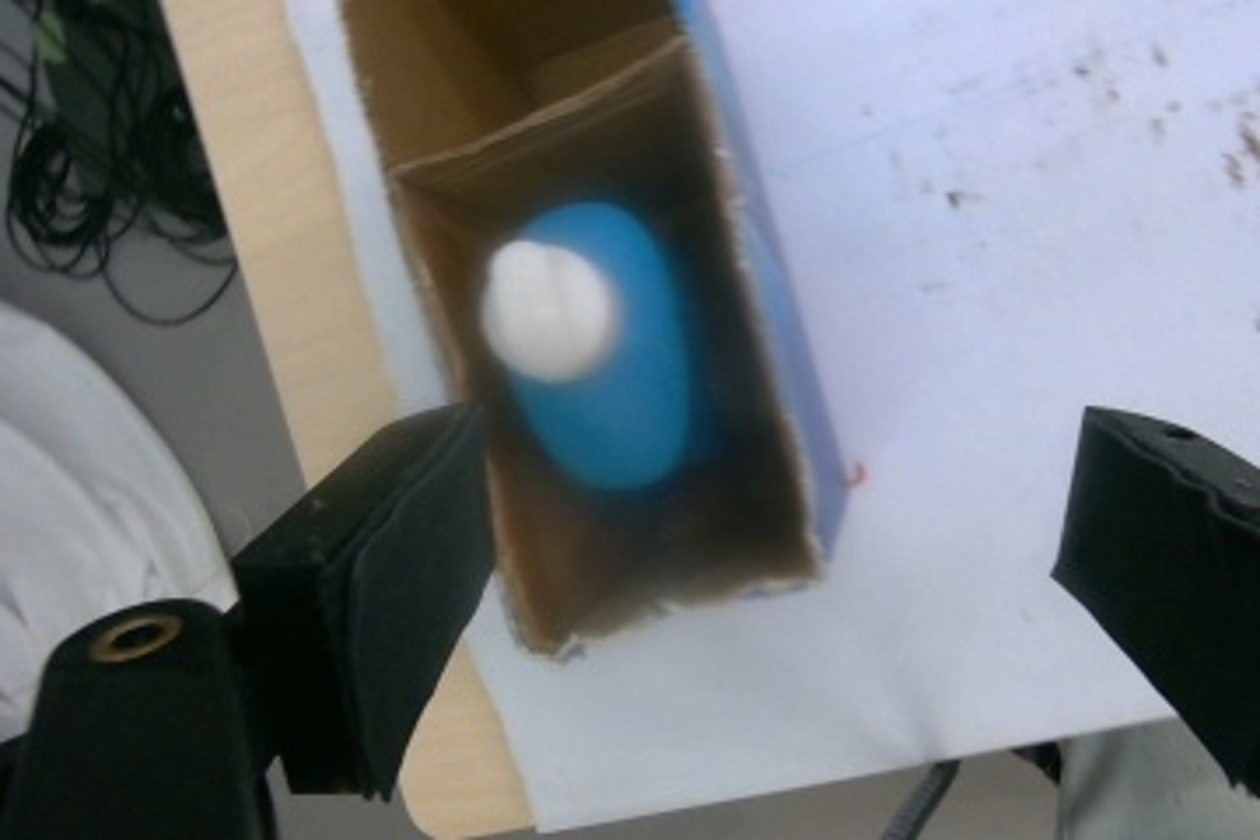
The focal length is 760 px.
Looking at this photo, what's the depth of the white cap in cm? ~18.1 cm
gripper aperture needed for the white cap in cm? ~3.2 cm
